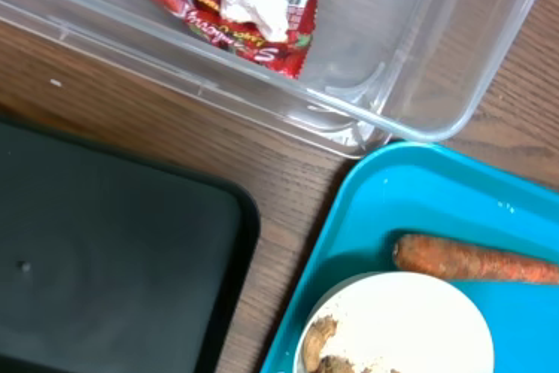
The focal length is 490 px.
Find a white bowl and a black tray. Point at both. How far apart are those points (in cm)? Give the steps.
White bowl: pixel (437, 333), depth ≈ 30.6 cm
Black tray: pixel (6, 243), depth ≈ 30.5 cm
Offset in the image plane ≈ 27.9 cm
Depth offset = 30.6 − 30.5 = 0.1 cm
Total distance = √(offset in the image plane² + depth offset²) = √(27.9² + 0.1²) = 27.9 cm
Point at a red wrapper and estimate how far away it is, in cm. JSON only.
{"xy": [291, 54], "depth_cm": 25.9}
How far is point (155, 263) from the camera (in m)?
0.312
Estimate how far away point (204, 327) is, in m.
0.322
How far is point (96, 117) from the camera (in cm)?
29.4
